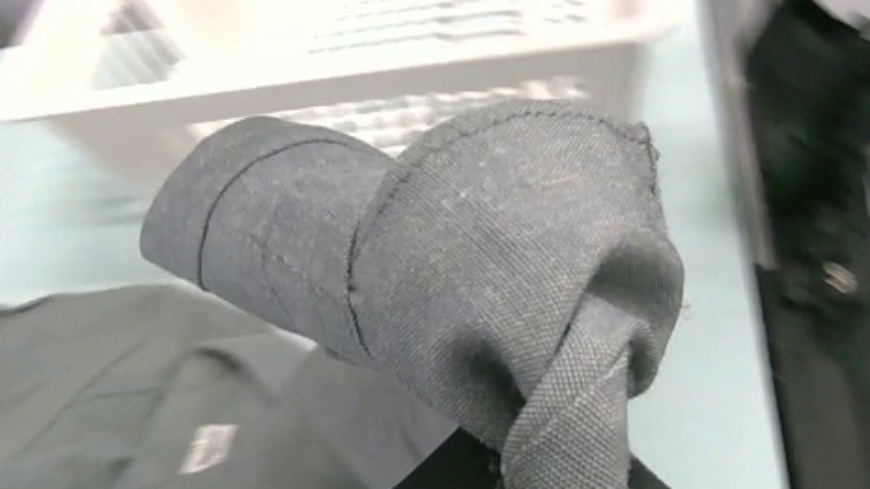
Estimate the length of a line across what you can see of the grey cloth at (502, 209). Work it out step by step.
Real size ≈ 4.9 cm
Edges: (372, 365), (587, 109)
Size in the image = √((587 − 372)² + (365 − 109)²) = 334 px
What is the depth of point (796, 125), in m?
0.406
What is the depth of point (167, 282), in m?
0.548
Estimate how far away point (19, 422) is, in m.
0.502
